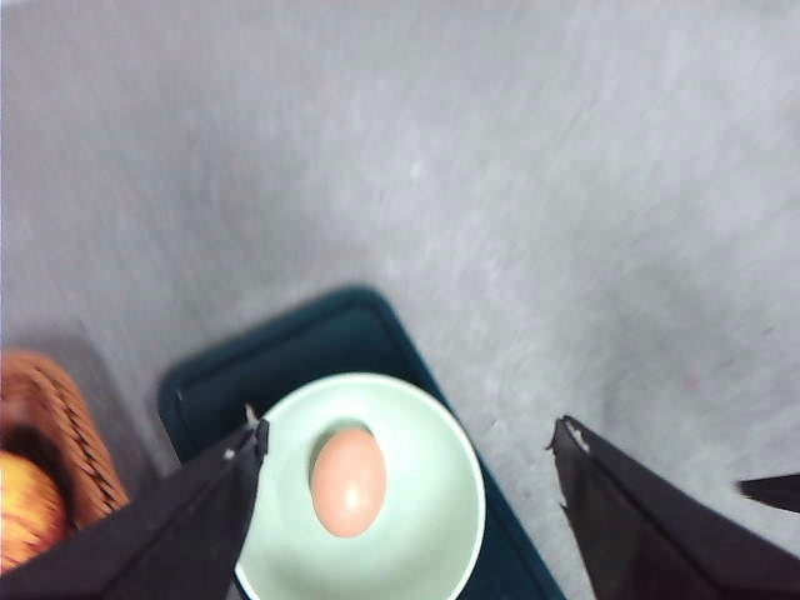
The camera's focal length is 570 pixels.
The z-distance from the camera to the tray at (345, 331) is 0.401m.
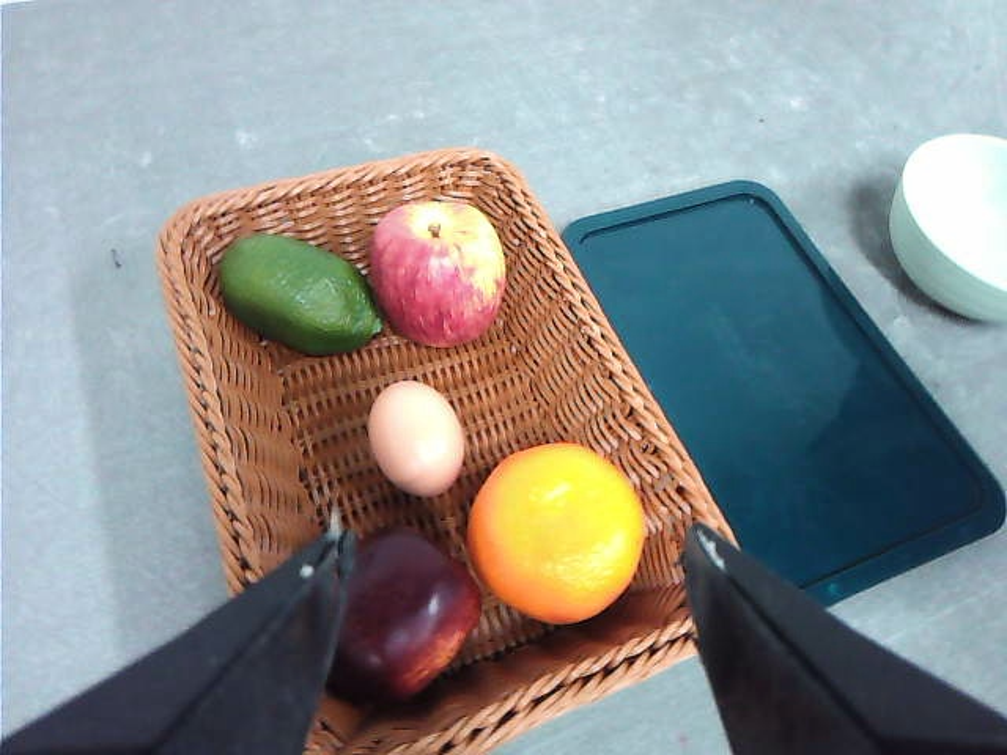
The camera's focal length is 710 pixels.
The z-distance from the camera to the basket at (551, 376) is 0.385m.
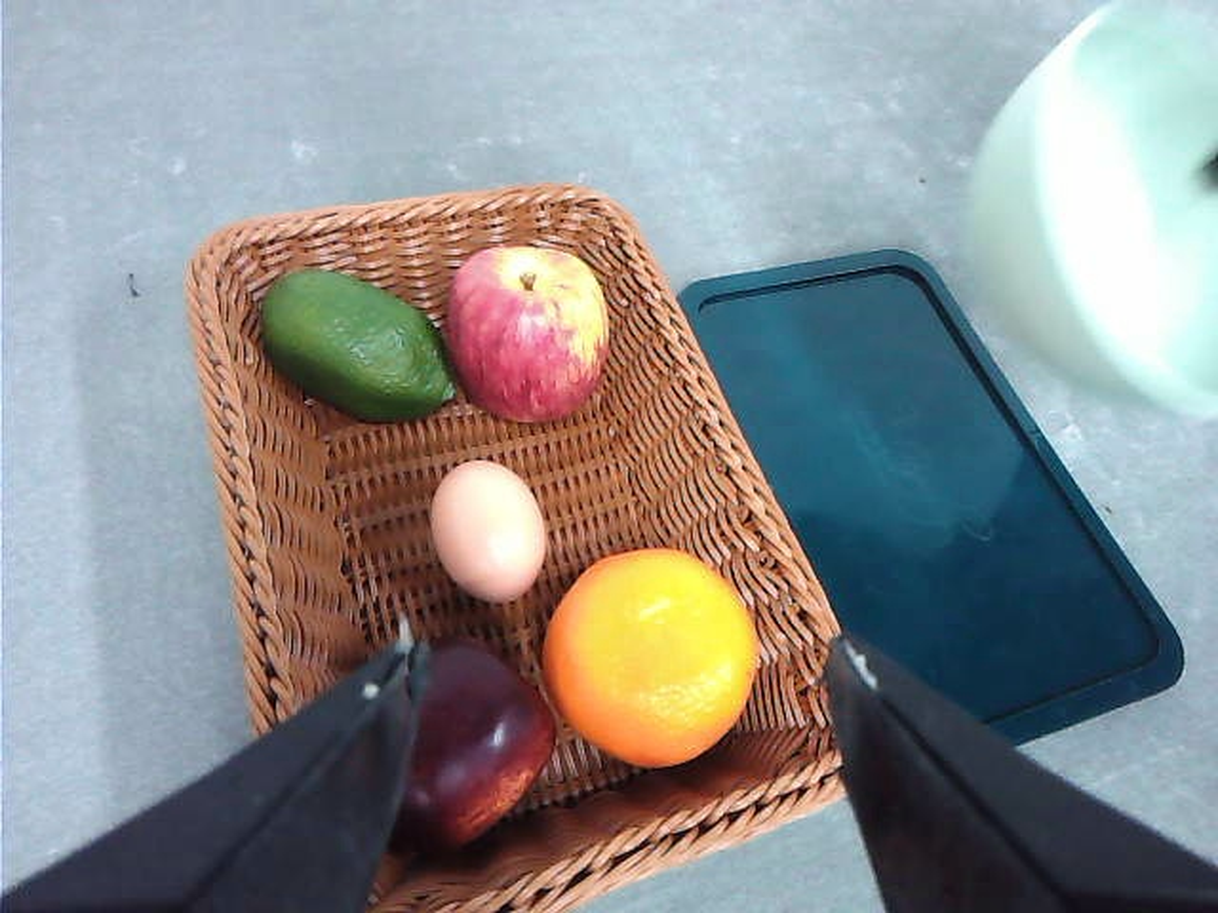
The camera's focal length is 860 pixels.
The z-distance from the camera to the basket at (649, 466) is 0.388m.
